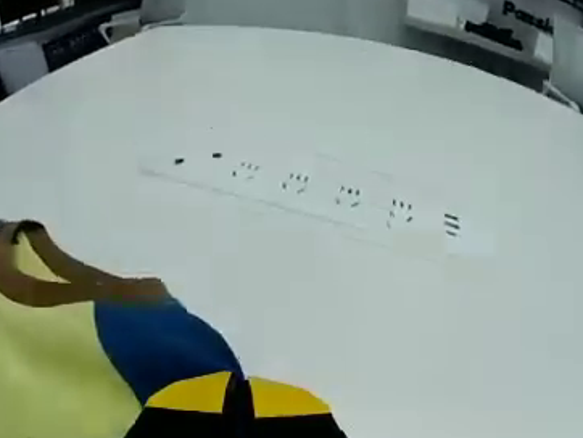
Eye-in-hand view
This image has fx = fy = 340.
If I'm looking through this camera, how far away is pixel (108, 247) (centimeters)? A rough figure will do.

approx. 20 cm

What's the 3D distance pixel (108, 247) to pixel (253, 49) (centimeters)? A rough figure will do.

approx. 50 cm

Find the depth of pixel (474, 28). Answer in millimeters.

approx. 1441 mm

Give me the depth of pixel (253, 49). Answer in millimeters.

approx. 574 mm

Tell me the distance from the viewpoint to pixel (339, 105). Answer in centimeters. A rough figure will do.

approx. 39 cm

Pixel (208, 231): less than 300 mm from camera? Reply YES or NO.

YES

